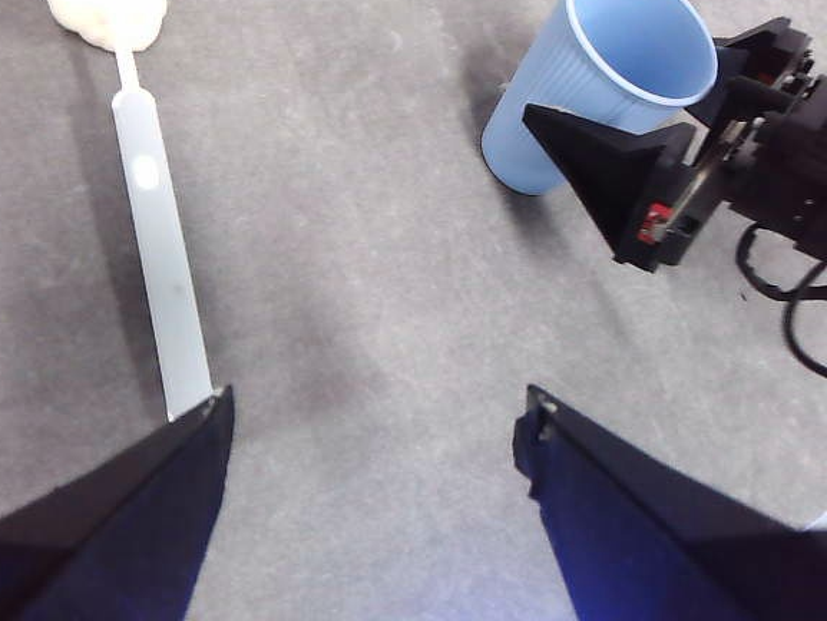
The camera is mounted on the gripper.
If x were measured leftward from the right edge, which of the cup and the image centre would have the higher x, the object or the centre?
The centre.
After spinning the image a half circle, would the cup lie right or left of centre?
Left.
